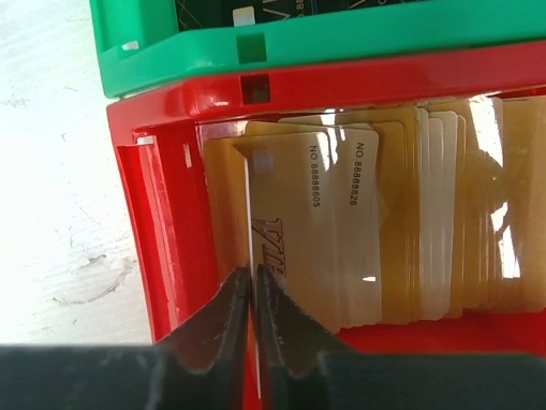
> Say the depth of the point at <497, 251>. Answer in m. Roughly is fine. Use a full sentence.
The depth of the point at <497, 251> is 0.18 m.
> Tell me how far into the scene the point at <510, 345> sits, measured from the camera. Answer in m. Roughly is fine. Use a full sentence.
The range from the camera to the point at <510, 345> is 0.17 m.
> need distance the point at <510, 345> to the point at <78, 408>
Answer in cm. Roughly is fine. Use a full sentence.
Measured point to point, the point at <510, 345> and the point at <78, 408> are 18 cm apart.
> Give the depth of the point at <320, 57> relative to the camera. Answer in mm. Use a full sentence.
Along the camera's viewing axis, the point at <320, 57> is 104 mm out.
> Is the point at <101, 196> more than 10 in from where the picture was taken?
No
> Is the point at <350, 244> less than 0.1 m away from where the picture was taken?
No
